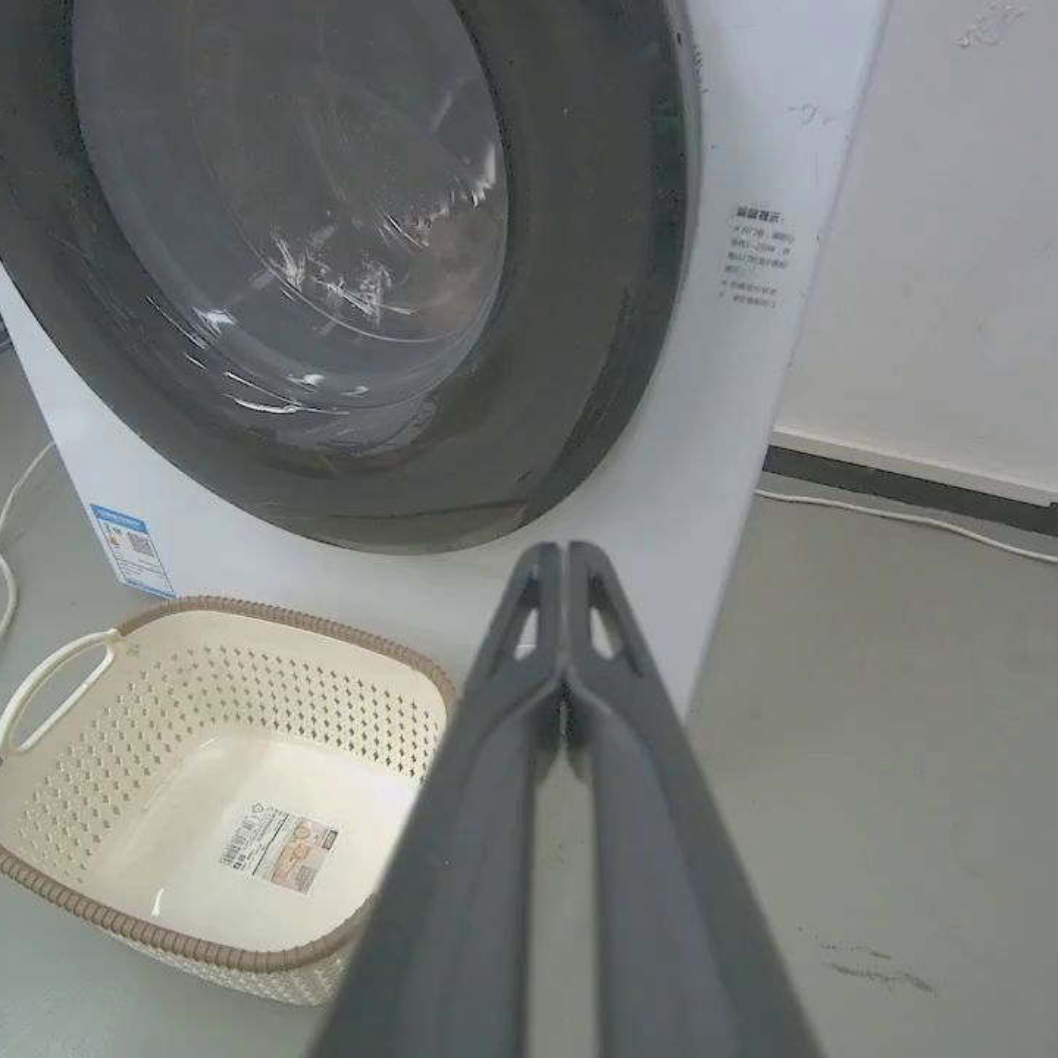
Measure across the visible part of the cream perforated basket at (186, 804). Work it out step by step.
Real span ≈ 25.6 cm
Endpoints: (130, 943), (268, 608)
Span in the image = √((268 - 130)² + (943 - 608)²) = 362 px
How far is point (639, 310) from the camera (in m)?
0.328
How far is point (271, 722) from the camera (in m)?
0.655
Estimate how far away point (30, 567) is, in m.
0.833
